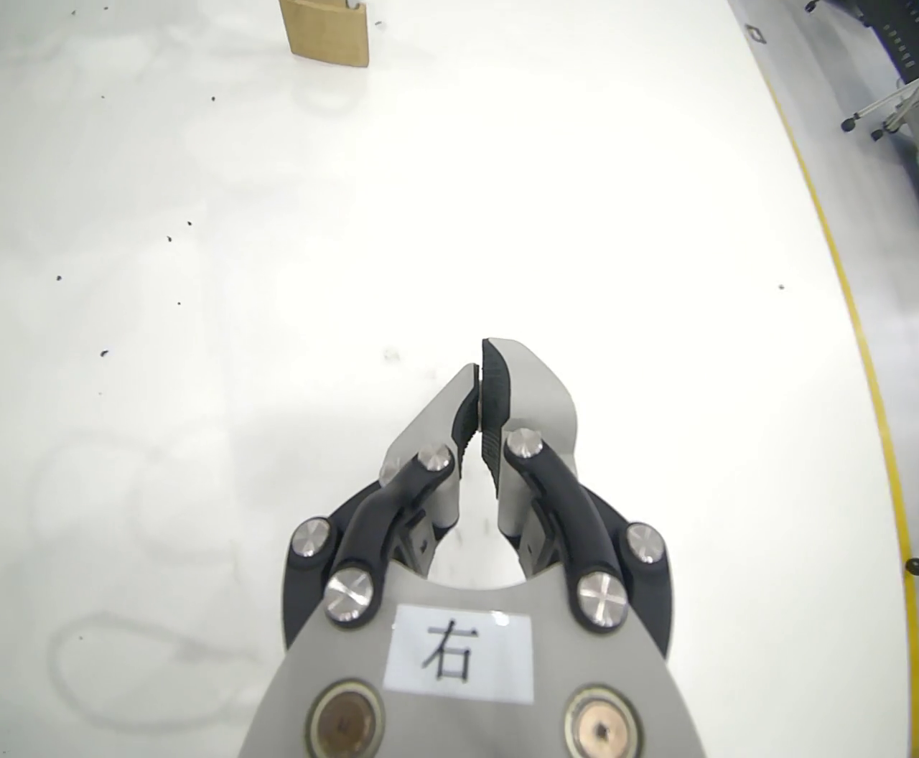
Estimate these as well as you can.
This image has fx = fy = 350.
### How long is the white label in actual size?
Approx. 2.2 centimetres

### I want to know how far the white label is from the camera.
Approx. 5.0 centimetres

